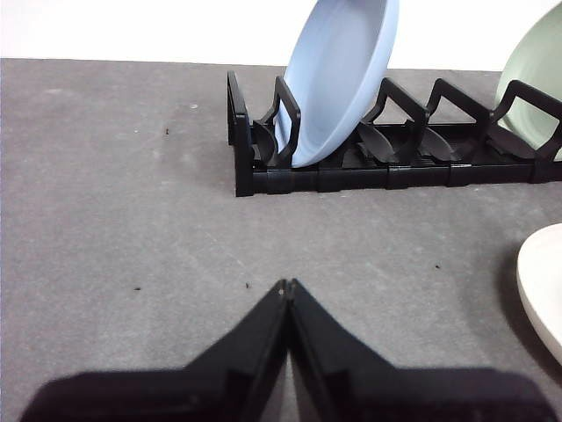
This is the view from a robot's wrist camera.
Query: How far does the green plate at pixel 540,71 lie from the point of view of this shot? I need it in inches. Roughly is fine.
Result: 19 inches.
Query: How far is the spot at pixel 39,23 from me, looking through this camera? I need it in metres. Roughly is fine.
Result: 0.62 metres.
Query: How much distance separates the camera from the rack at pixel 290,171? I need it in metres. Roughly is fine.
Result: 0.37 metres.
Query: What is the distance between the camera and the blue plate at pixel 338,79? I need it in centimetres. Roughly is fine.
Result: 39 centimetres.
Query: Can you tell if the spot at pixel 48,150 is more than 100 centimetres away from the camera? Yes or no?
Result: No.
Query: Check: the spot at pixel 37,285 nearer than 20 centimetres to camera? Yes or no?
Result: No.
